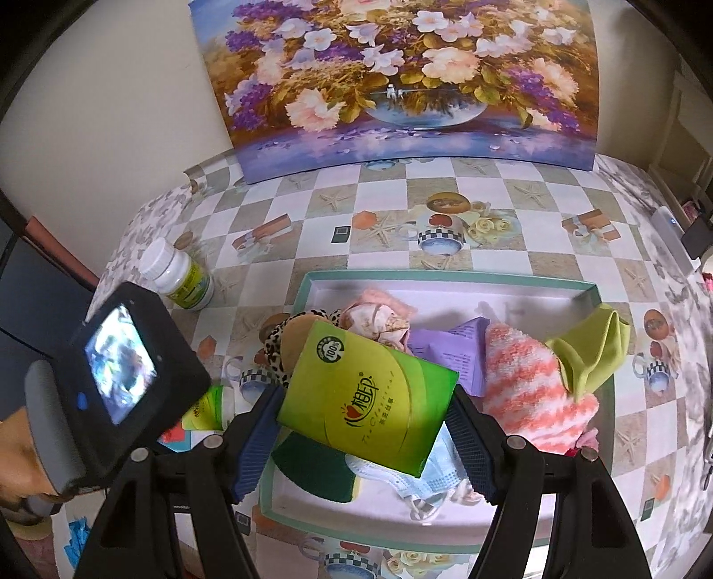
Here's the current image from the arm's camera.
Judging by eye, the tray at (446, 282) is 244 millimeters from the camera.
Measured from the camera, the lime cloth at (593, 352) is 134 millimeters away.
The distance from the camera to the dark green sponge at (317, 468) comes out to 183 millimeters.
From the camera's viewpoint, the farther of the purple packet at (459, 352) and the blue face mask at (439, 472) is the purple packet.
The distance from the camera to the tissue pack at (368, 397) comes out to 99 millimeters.
